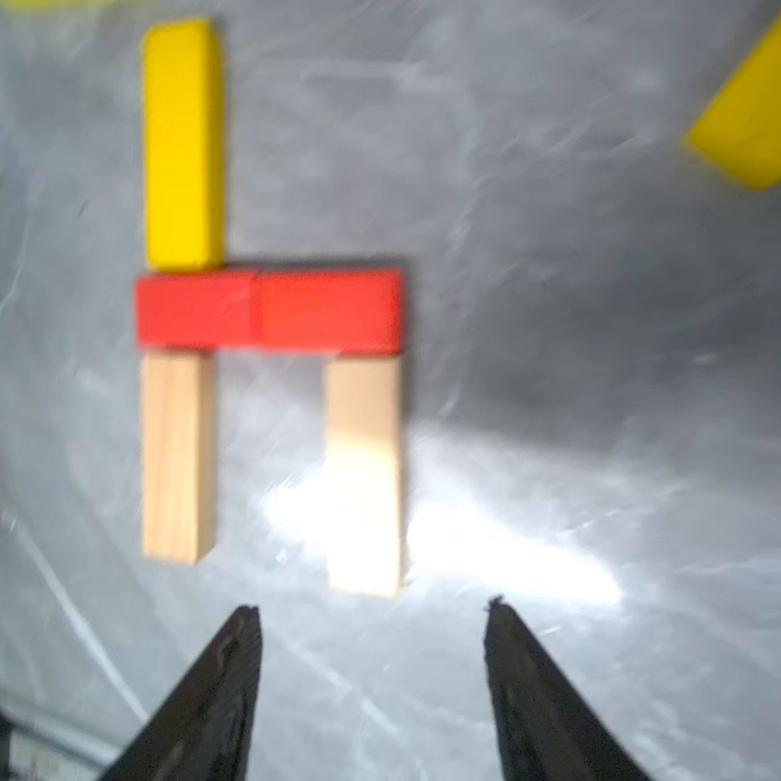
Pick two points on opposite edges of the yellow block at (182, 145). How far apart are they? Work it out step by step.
Physical span ≈ 3.3 cm
Edges: (145, 145), (221, 145)
Apparent span = 221 - 145 = 76 px
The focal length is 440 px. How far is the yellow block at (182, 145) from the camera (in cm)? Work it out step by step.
Distance from the camera = focal length × physical span / apparent span = 440 × 3.3 / 76 = 19.1 cm
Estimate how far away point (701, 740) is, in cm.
16.5
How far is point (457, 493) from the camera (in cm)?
18.0
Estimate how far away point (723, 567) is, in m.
0.16
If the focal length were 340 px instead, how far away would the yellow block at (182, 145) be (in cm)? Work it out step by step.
Distance from the camera = focal length × physical span / apparent span = 340 × 3.3 / 76 = 14.8 cm
